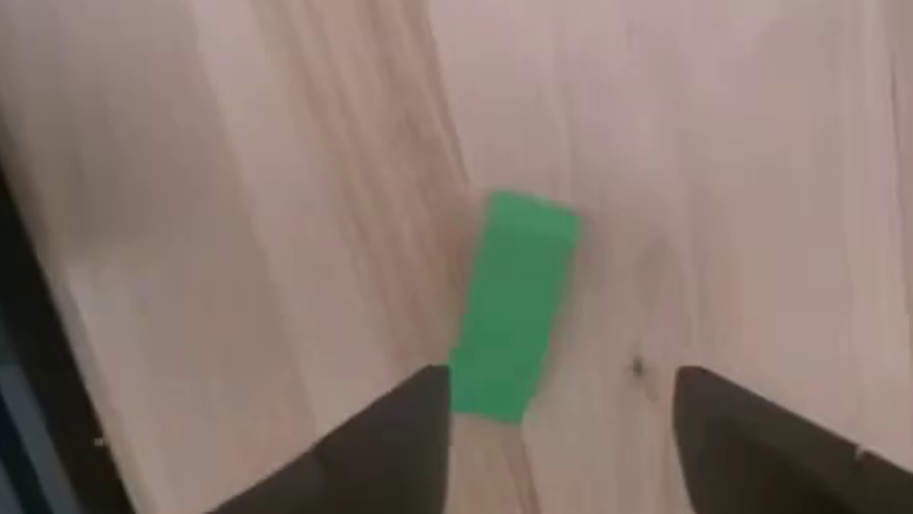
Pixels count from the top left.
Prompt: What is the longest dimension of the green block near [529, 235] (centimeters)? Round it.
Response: Approximately 5 centimeters.

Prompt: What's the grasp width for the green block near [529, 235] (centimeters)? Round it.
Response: That'd be about 2 centimeters.

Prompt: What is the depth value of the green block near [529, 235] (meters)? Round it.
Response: Its depth is about 0.14 meters.

